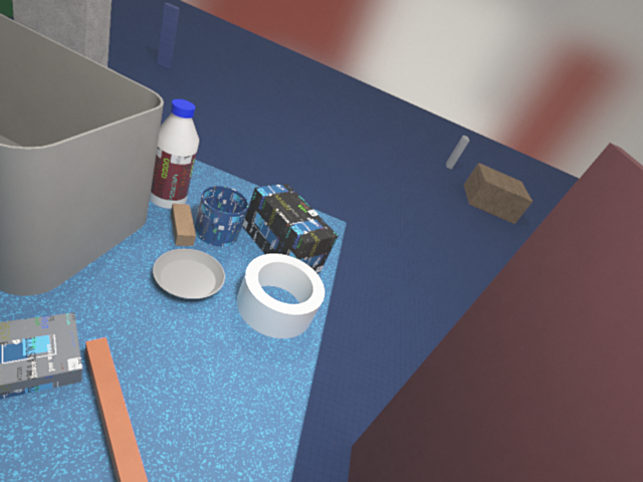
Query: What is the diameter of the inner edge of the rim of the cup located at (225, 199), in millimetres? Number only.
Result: 65
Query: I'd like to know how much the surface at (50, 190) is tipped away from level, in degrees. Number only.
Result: 90
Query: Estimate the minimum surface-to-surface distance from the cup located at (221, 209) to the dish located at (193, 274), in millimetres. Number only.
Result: 37
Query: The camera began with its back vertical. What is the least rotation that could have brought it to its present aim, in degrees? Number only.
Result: 34
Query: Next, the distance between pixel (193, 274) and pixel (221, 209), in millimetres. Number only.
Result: 140
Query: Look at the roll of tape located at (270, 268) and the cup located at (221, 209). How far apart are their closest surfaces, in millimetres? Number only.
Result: 74
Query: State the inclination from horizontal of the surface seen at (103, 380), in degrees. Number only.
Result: 0
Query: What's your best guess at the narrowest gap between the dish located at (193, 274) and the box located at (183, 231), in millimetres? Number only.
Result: 22
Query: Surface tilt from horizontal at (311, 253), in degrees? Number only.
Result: 90
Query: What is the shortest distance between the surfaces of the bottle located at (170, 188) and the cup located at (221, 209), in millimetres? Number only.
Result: 40
